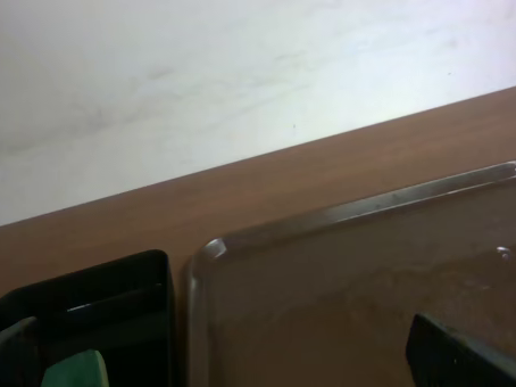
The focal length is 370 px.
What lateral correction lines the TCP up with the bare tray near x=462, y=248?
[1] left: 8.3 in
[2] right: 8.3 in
[2]
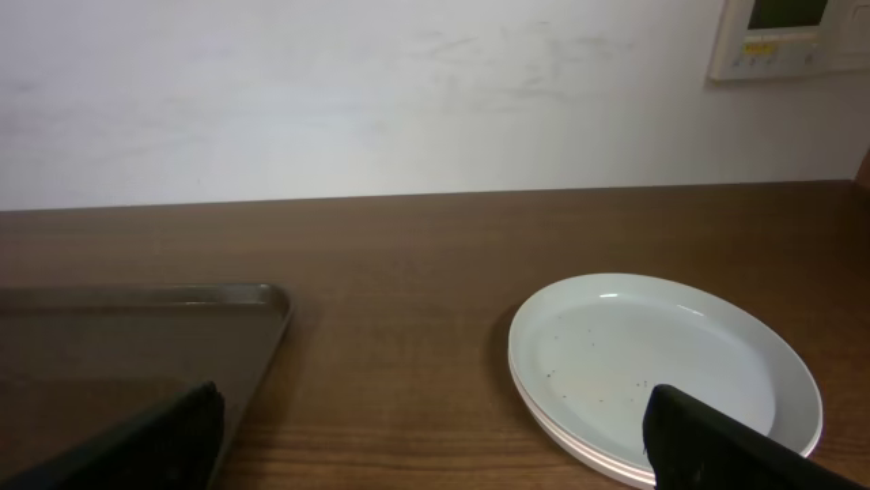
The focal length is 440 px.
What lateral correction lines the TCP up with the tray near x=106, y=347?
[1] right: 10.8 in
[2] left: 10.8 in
[2]
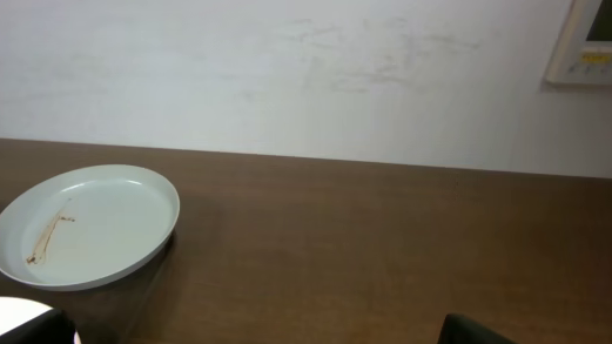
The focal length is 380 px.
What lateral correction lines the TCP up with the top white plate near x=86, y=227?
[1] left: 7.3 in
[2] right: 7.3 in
[1]
